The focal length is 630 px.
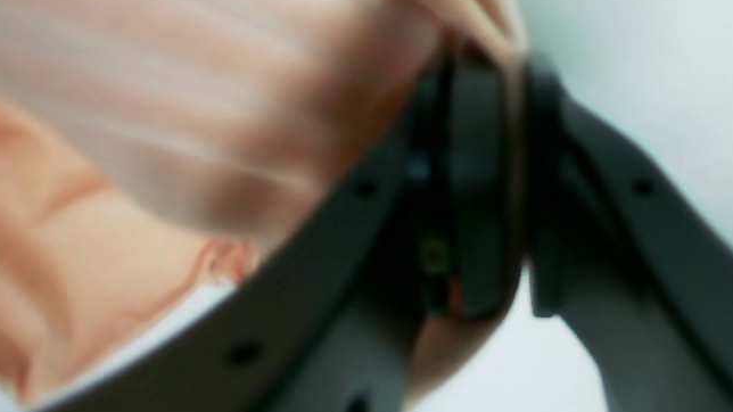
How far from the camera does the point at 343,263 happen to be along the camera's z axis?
7.5 cm

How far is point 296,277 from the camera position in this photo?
0.07 meters

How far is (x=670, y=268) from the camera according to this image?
0.07 meters

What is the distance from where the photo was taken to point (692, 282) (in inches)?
2.47

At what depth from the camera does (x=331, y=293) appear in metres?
0.07

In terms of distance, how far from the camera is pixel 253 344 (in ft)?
0.22

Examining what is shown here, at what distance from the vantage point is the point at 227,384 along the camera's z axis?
61 mm

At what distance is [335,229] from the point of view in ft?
0.27

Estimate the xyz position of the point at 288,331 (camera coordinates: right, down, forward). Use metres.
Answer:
(-0.007, 0.012, 0.066)

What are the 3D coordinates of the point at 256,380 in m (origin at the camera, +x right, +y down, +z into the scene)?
(-0.009, 0.015, 0.061)

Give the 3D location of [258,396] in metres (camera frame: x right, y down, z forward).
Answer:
(-0.009, 0.016, 0.059)

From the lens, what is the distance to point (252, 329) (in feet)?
0.22
